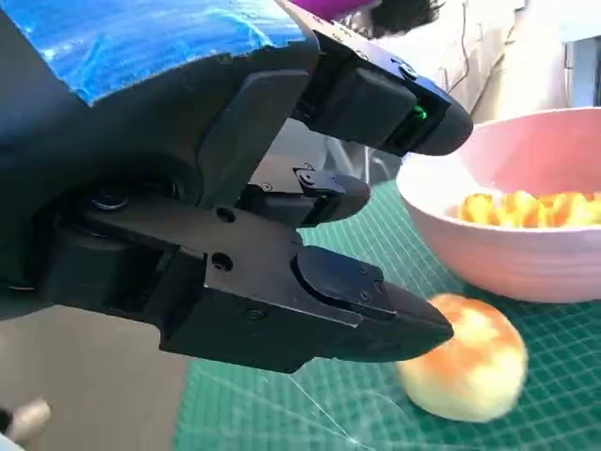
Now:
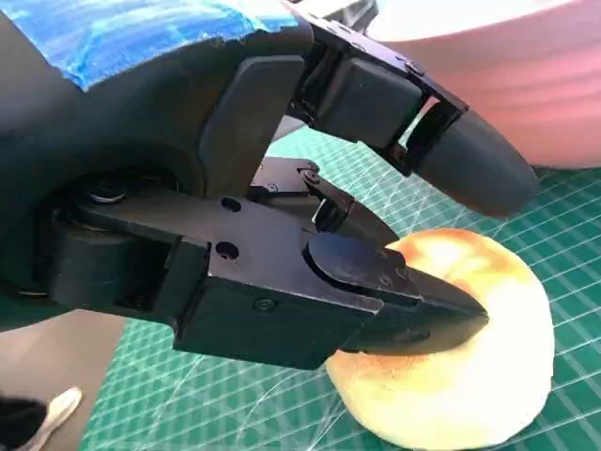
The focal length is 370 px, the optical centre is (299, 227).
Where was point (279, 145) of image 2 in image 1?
hidden
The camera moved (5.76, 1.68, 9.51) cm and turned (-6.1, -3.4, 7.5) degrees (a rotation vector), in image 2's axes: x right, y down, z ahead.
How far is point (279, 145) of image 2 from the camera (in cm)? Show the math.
In image 1: hidden, so can't triangulate
Estimated depth ≈ 41.1 cm
